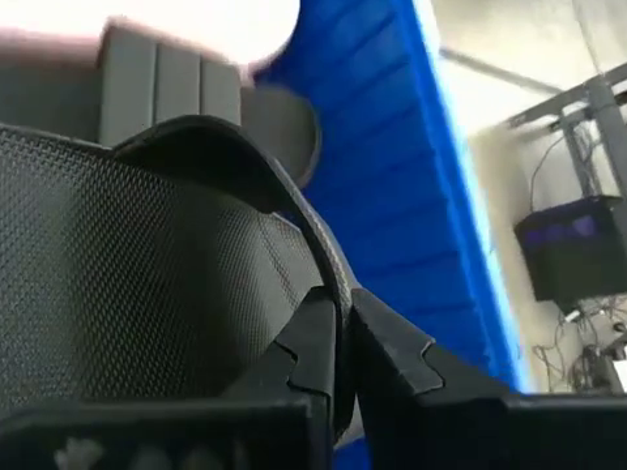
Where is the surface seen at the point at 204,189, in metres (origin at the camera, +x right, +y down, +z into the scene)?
(-0.034, -0.014, 0.134)

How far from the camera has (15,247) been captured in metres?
0.092

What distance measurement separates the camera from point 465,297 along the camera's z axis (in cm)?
25.3

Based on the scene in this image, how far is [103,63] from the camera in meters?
0.221

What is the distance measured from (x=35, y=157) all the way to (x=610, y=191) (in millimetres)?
2965

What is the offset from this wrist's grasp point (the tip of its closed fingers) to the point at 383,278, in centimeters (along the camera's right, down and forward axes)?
(3.8, 1.1, 17.9)

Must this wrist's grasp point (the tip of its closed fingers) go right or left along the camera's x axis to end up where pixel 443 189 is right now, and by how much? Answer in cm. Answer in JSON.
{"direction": "right", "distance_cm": 7.0}

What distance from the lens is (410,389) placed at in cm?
6.2

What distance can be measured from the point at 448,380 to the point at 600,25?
592.6 cm

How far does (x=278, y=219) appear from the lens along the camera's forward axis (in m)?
0.150

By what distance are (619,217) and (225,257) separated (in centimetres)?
253.9

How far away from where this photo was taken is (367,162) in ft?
0.981

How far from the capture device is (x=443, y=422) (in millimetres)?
53

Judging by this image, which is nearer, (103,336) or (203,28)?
(103,336)

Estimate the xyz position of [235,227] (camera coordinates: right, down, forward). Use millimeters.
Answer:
(-25, -2, 136)

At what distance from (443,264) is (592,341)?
303.4cm

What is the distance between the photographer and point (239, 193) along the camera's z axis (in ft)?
0.463

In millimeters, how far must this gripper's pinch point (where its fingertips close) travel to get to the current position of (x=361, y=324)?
22

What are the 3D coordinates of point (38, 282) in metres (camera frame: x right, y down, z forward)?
(-0.060, 0.010, 0.092)

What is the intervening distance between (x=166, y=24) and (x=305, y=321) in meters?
0.242

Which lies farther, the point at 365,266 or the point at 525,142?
the point at 525,142

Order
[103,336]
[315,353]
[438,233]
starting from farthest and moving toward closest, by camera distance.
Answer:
[438,233]
[103,336]
[315,353]

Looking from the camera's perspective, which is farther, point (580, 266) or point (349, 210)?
point (580, 266)

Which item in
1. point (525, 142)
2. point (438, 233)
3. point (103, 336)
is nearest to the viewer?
point (103, 336)

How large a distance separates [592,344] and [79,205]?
3.239 m

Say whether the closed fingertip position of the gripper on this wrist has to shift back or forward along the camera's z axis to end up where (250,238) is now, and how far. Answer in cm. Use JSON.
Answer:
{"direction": "forward", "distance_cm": 2.8}

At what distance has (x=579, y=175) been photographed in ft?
8.723
